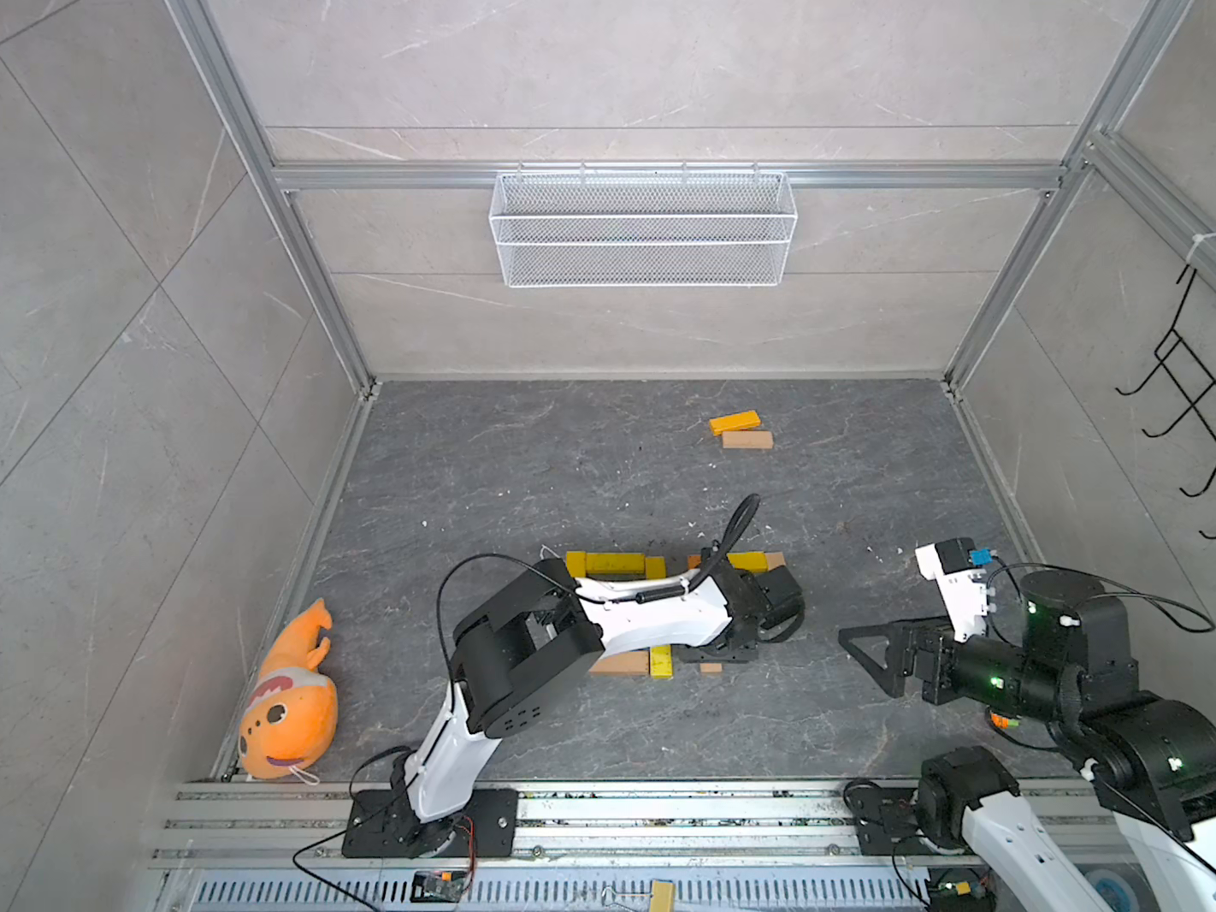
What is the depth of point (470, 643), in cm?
52.1
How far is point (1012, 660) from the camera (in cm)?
53.2
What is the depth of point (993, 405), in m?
1.19
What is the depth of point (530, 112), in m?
0.87
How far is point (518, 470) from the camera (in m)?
1.09
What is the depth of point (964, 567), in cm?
57.7
